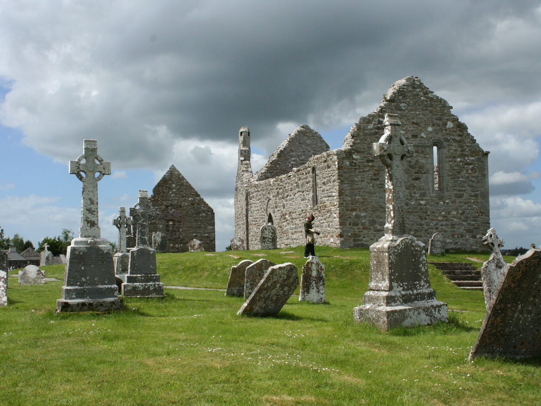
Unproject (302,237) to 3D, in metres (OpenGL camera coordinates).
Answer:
(1.53, -1.65, -22.41)

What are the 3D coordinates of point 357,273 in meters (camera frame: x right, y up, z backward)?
(2.88, -2.34, -15.38)

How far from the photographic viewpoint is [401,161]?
810cm

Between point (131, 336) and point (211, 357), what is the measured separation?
1722 mm

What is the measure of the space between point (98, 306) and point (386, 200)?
5.41 meters

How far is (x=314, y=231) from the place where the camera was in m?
14.1

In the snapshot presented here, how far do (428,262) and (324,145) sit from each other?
52.6ft

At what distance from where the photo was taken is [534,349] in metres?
4.83

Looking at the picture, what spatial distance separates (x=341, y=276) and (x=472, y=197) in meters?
10.2

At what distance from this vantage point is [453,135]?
22.0 meters

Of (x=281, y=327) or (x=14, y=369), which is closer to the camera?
(x=14, y=369)

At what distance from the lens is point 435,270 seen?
16.2 meters

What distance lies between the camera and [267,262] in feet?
35.6

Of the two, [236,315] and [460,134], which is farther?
[460,134]

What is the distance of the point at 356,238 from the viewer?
20050 mm

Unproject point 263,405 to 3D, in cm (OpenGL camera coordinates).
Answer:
(-5, -165, -380)

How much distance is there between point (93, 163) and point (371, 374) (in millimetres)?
6866

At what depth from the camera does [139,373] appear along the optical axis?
4.60 m

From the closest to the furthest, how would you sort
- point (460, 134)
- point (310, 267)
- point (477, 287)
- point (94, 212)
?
point (94, 212), point (310, 267), point (477, 287), point (460, 134)

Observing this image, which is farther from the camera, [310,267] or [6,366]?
[310,267]

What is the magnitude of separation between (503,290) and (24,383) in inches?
180

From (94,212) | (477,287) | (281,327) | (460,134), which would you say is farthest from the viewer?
(460,134)

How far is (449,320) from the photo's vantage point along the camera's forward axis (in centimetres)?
728
